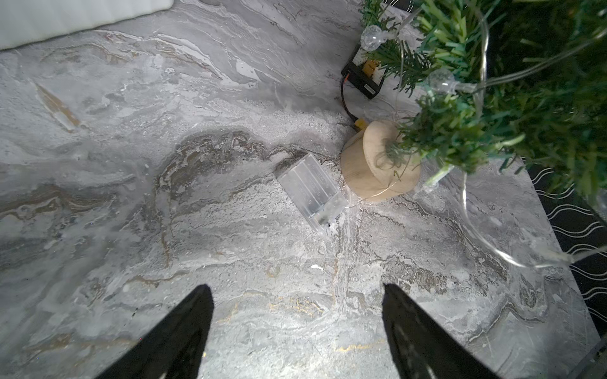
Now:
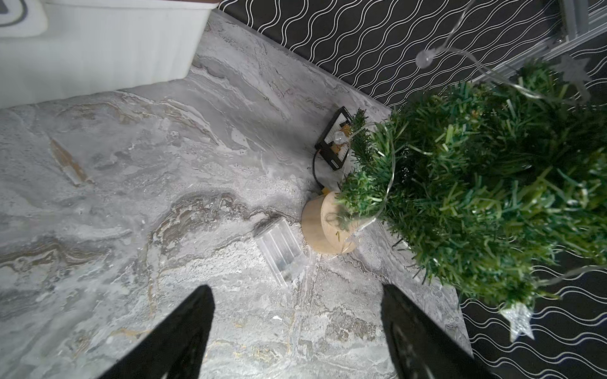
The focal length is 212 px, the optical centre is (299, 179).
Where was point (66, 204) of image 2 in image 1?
[62, 150]
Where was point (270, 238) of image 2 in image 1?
[296, 177]
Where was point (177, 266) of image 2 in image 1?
[190, 211]
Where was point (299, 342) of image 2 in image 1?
[347, 294]
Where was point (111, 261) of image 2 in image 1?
[117, 207]
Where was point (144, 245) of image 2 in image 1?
[150, 190]
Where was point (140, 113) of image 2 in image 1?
[128, 51]
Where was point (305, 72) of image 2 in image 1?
out of view
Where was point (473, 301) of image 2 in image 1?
[585, 248]
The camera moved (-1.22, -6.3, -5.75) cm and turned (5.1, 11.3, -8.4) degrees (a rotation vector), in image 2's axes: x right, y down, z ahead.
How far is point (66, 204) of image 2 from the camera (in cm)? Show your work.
Match in image 1: (62, 150)
Lens distortion: small
With the camera's turn undone = (62, 150) rotated by (-5.1, -11.3, 8.4) degrees = (-45, 116)
Shift in x = -45 - 66 = -111 px
Pixels from centre = -45 - 299 = -344 px
Depth = (focal length * move right - pixels from centre * move ahead) / shift = (212 * (-1.22) - (-344) * (-5.75)) / (-111) = (-258.64 - 1978) / (-111) = -2236.64 / (-111) = 20.1 cm
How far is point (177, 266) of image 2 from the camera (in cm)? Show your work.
Match in image 1: (190, 211)
Lens distortion: small
With the camera's turn undone = (190, 211) rotated by (-5.1, -11.3, 8.4) degrees = (122, 214)
Shift in x = 122 - 177 = -55 px
Pixels from centre = 122 - 299 = -177 px
Depth = (focal length * move right - pixels from centre * move ahead) / shift = (212 * (-1.22) - (-177) * (-5.75)) / (-55) = (-258.64 - 1017.75) / (-55) = -1276.39 / (-55) = 23.2 cm
